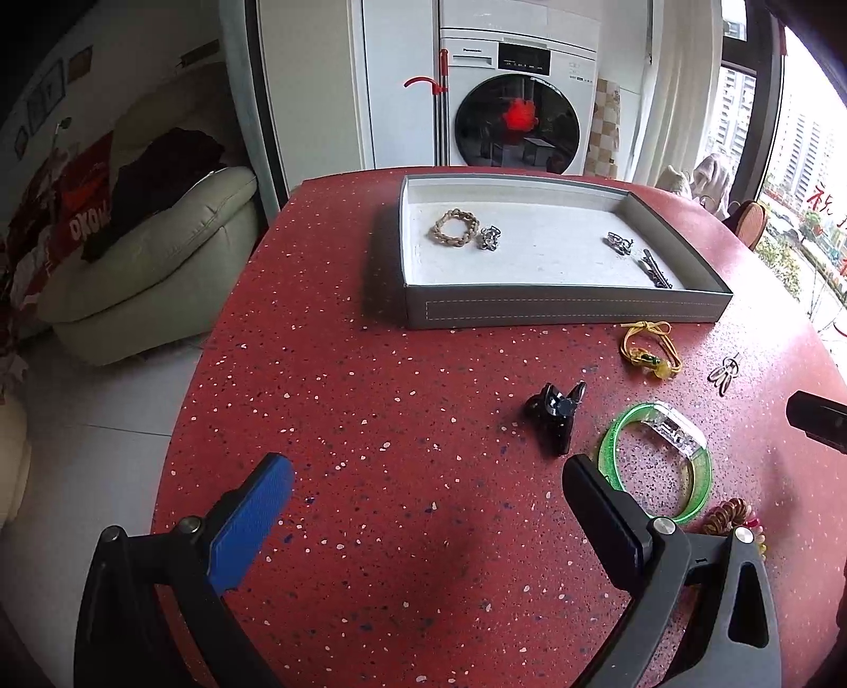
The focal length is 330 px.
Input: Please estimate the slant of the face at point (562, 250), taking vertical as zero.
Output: roughly 90°
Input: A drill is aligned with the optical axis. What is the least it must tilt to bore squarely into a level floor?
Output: roughly 42°
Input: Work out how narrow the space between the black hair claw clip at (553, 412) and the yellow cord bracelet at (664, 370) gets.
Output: roughly 5cm
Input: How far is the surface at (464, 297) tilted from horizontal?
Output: roughly 88°
